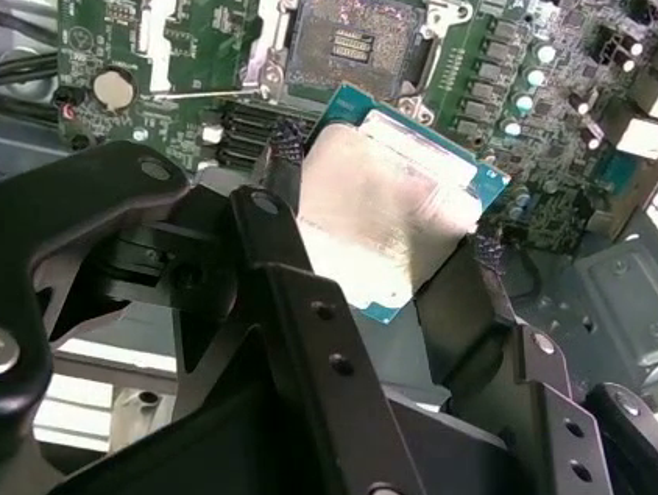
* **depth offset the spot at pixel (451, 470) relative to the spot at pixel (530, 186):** -10.5 inches
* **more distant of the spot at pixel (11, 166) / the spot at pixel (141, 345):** The spot at pixel (11, 166)
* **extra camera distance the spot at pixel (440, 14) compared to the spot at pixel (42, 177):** 8.0 inches
